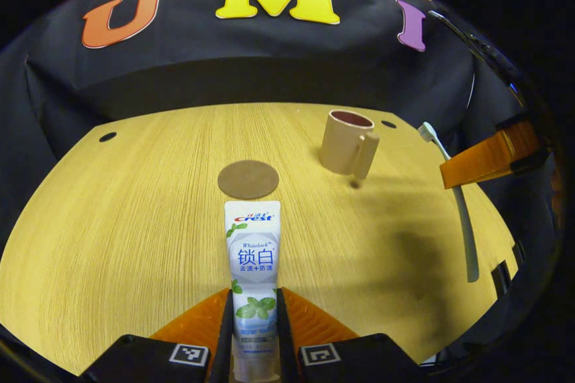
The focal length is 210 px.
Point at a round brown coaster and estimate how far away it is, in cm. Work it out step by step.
Location: (247, 179)
Edge pixels: (217, 179), (278, 179)
Size in pixels = 278 - 217 = 61 px
Real size ≈ 8.4 cm
Depth = focal length * real size / size in pixels = 210 * 8.4 / 61 = 28.9 cm
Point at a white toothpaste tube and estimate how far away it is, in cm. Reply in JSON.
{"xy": [252, 249], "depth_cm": 12.3}
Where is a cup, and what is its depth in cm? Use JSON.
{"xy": [342, 141], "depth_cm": 26.2}
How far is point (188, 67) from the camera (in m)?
0.416
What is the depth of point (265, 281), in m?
0.117
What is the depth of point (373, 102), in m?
0.551
